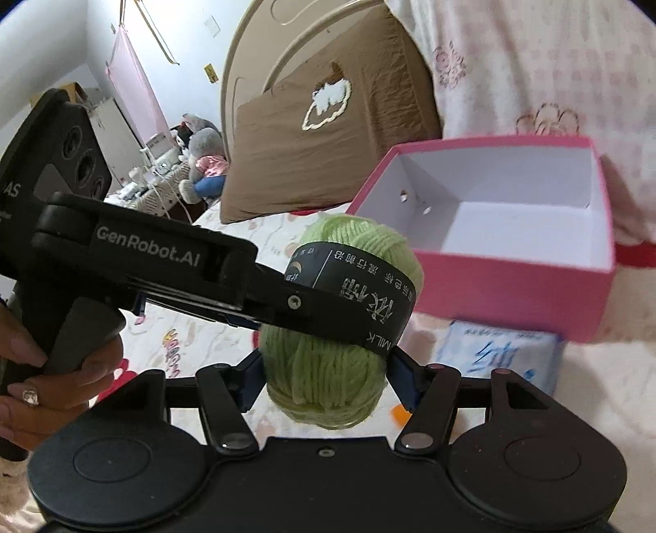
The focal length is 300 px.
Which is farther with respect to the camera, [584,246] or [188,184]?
[188,184]

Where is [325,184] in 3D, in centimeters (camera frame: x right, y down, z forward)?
(-0.1, -18.9, 56.2)

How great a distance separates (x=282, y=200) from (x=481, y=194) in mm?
418

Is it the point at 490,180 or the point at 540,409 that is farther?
the point at 490,180

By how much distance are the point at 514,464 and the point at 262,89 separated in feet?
3.131

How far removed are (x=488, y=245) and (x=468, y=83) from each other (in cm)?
22.3

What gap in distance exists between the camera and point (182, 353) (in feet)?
1.615

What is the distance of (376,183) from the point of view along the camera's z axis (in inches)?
14.97

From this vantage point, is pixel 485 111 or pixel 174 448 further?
pixel 485 111

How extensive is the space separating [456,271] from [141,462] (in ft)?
0.820

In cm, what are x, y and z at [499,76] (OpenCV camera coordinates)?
(22.3, -26.7, 27.7)

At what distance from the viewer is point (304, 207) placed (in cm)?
62.1

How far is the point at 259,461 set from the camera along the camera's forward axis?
5.2 centimetres

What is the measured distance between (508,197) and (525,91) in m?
0.153

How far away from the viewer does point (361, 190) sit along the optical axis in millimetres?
363

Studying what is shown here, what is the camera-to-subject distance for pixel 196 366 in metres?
0.448

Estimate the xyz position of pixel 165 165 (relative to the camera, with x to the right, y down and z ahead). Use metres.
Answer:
(-0.856, -0.637, 1.386)

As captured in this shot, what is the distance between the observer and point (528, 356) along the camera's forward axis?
21.7 centimetres

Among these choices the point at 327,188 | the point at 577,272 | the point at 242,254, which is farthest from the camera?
the point at 327,188

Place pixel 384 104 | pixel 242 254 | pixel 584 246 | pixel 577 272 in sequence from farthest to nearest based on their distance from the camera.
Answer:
pixel 384 104
pixel 584 246
pixel 577 272
pixel 242 254

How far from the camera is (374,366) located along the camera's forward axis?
4.47 inches

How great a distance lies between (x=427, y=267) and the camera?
0.261m

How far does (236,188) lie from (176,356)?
1.487 ft
